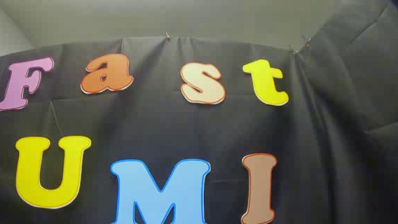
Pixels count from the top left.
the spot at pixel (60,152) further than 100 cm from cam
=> No
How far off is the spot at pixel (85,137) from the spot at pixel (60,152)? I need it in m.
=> 0.120 m
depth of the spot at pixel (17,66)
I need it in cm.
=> 89.3 cm
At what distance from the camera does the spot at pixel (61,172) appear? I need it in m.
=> 0.670 m
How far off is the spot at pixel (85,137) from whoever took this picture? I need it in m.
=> 0.760 m
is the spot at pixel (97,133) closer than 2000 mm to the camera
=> Yes
